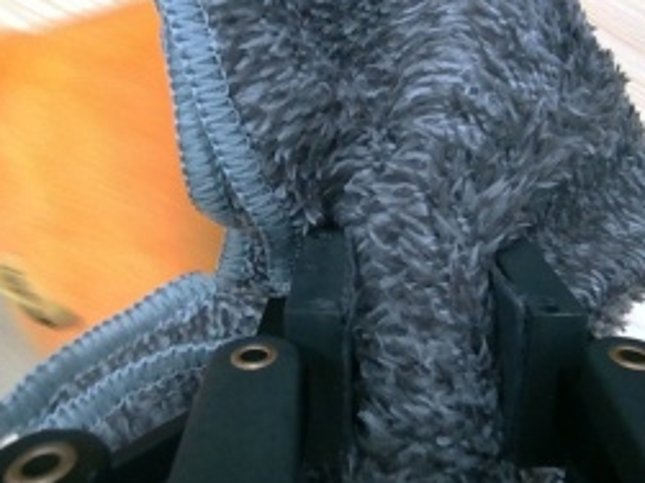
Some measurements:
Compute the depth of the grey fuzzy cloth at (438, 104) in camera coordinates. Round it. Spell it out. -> Nine centimetres
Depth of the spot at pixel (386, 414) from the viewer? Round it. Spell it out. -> Eight centimetres
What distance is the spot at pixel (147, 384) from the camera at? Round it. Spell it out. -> Ten centimetres
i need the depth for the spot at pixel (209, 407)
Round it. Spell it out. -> Six centimetres
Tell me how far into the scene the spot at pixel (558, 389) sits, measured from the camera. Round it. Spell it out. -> Seven centimetres
